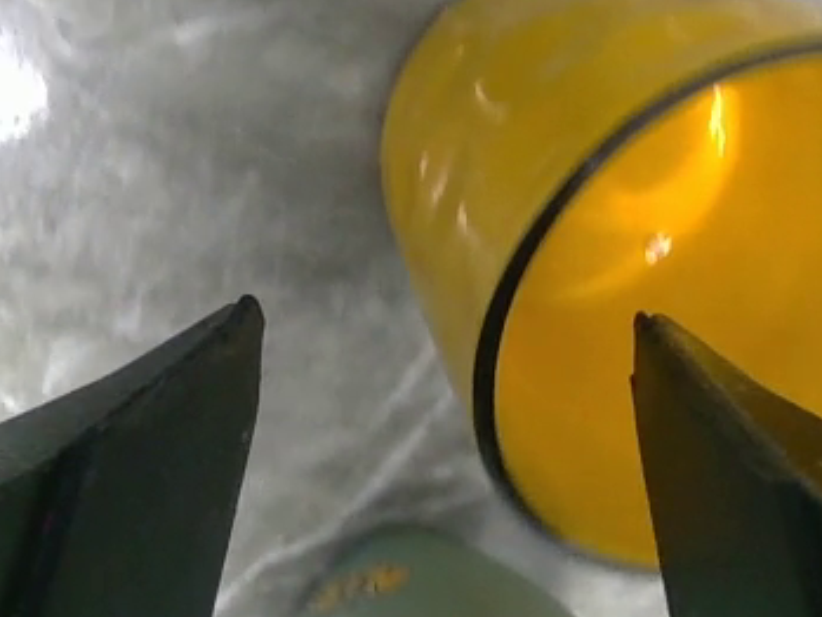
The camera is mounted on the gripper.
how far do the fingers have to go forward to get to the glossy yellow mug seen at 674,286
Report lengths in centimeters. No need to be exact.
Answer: 4
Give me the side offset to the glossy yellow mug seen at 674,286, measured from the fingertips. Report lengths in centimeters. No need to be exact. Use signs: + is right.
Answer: 5
